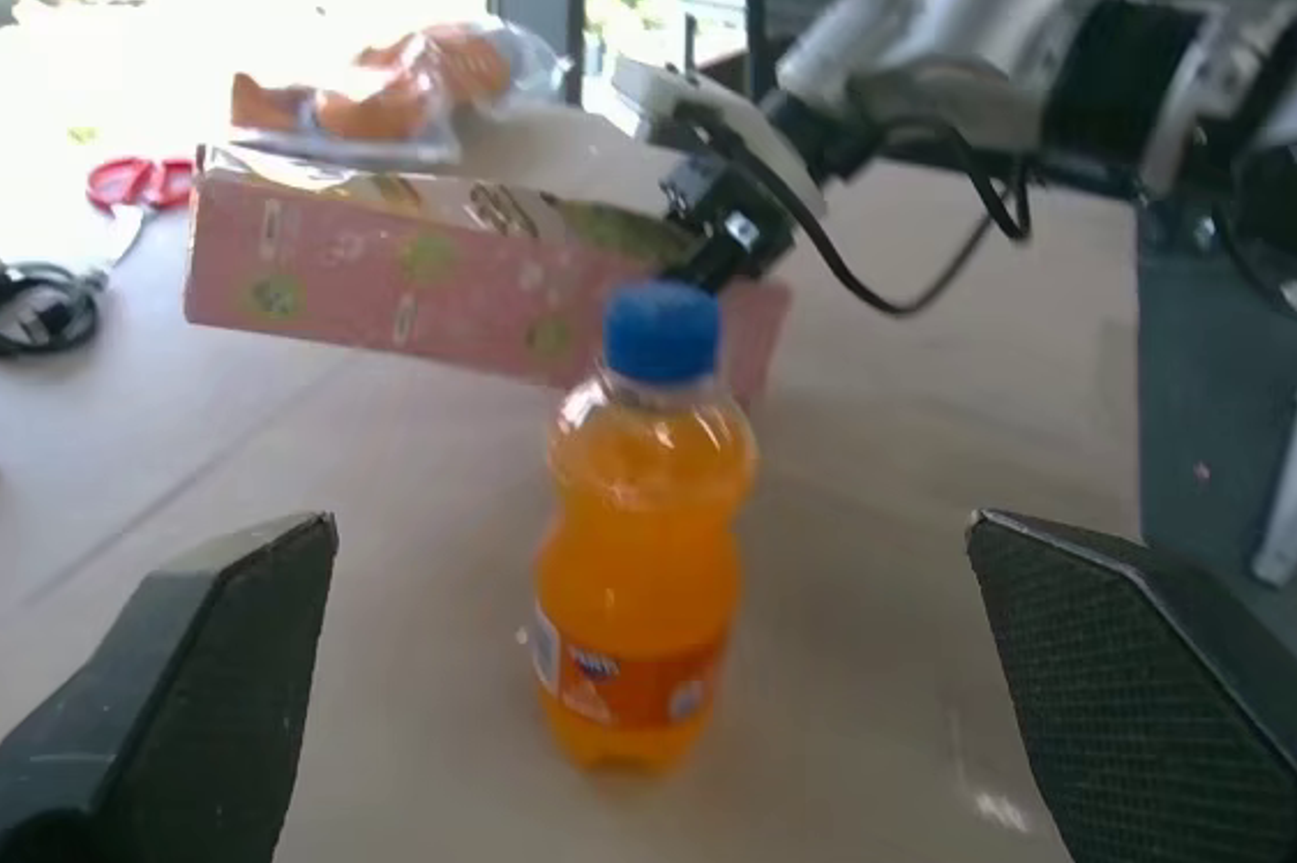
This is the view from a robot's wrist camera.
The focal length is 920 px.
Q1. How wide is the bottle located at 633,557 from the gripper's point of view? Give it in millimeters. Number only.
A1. 48

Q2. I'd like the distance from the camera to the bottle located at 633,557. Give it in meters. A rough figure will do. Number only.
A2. 0.22

